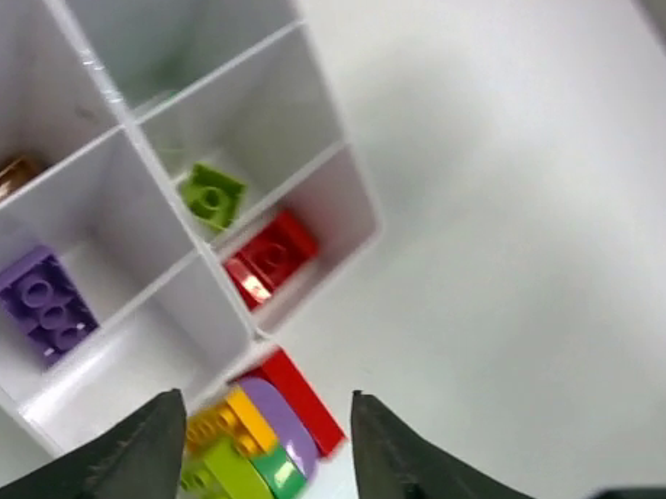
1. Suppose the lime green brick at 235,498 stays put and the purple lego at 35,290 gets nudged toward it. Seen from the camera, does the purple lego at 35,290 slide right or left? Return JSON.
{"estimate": "right"}
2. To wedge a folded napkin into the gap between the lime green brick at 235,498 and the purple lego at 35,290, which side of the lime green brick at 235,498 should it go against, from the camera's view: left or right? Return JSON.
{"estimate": "left"}
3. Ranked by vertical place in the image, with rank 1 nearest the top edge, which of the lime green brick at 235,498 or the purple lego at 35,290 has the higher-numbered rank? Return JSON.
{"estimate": "the lime green brick"}
